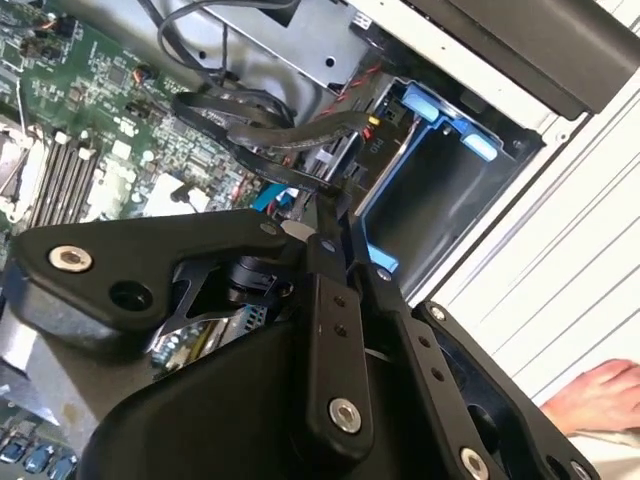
<question>what is distance of the spot at 154,153 to the camera
In inches, please. No need to be exact.</question>
<answer>13in.</answer>
<question>If I'm looking through this camera, how far away is the spot at 140,32? In inches, please. No need to be exact.</question>
<answer>12in.</answer>
<question>Quick one: how much further out is the spot at 187,354 than the spot at 292,464? In inches, please. No need to be exact.</question>
<answer>13in.</answer>
<question>How far is the spot at 443,235 from where the picture was taken? In inches, please. No need to be exact.</question>
<answer>8in.</answer>
